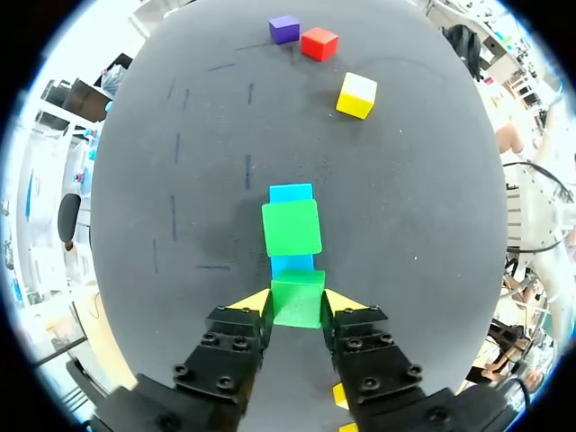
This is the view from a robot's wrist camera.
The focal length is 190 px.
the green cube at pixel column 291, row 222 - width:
29 mm
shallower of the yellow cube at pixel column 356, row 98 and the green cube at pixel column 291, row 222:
the green cube
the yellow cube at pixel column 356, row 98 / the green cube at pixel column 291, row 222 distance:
123 mm
